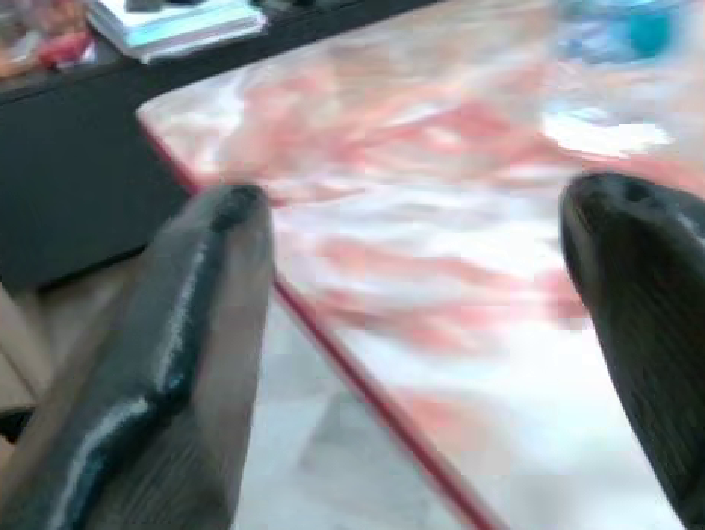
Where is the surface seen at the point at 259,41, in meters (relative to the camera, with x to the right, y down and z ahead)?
(-0.155, -0.369, 1.012)

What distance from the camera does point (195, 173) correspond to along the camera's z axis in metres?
0.301

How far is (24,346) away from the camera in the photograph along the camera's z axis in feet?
3.122

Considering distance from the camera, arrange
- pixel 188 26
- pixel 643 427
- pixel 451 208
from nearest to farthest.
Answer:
pixel 643 427 < pixel 451 208 < pixel 188 26

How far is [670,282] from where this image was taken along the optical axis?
0.226ft

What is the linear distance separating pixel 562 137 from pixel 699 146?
60mm

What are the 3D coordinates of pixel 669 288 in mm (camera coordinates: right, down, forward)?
(36, 3, 69)

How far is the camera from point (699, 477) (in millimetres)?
68

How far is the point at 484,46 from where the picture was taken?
39.5cm

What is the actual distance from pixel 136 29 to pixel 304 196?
764 millimetres

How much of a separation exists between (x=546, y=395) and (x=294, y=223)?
0.129 metres

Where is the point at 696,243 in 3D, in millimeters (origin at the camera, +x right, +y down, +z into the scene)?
(38, -2, 67)

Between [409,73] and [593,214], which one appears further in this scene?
[409,73]

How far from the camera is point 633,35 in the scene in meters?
0.293

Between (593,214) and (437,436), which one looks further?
(437,436)

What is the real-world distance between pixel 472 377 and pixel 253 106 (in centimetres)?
23.5

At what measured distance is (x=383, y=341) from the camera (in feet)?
0.673

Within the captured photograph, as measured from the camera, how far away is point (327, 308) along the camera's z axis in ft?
0.718

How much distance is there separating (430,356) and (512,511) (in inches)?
2.22

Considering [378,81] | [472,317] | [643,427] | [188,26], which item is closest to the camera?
[643,427]

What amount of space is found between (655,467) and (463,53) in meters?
0.356

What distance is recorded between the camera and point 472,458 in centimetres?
16.7
